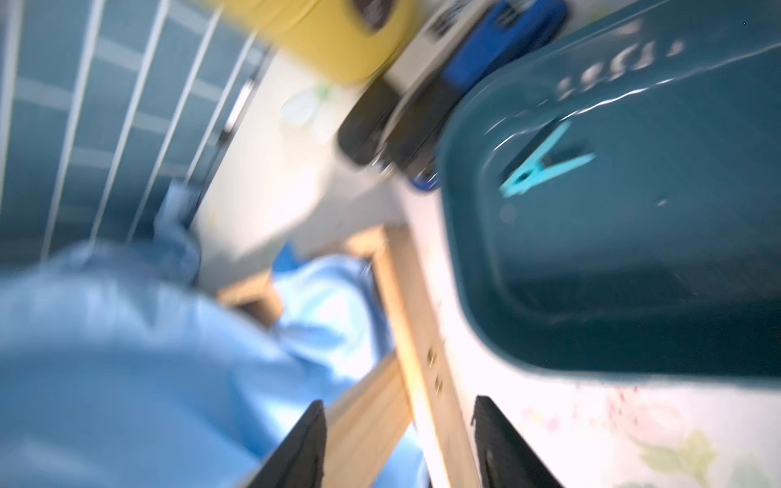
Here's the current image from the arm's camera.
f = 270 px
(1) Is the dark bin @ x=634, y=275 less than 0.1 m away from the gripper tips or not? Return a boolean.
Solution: False
